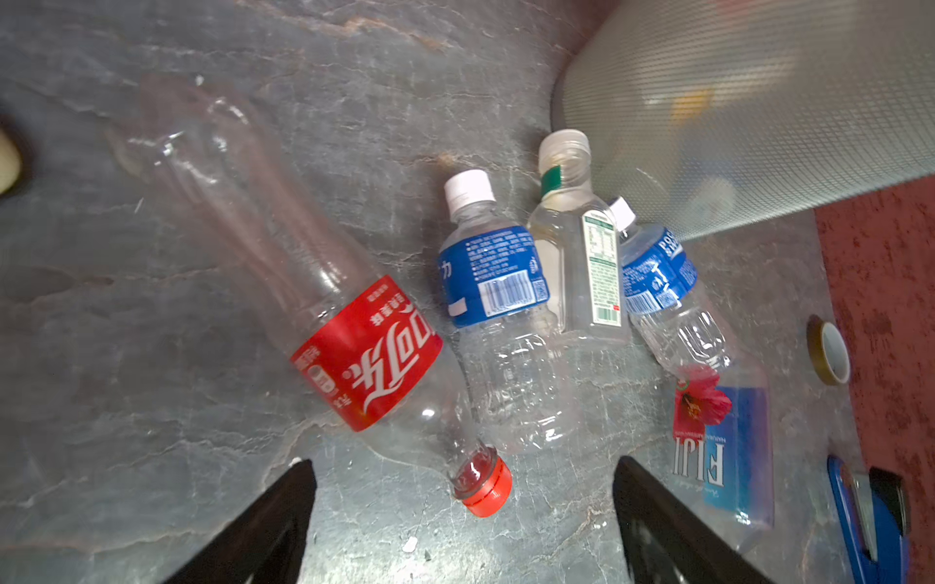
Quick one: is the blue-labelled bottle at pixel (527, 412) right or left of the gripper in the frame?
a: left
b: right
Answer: b
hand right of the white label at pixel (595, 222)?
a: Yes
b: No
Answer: b
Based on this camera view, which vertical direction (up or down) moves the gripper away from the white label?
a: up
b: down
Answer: b
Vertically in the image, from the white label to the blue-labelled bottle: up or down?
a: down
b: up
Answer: a
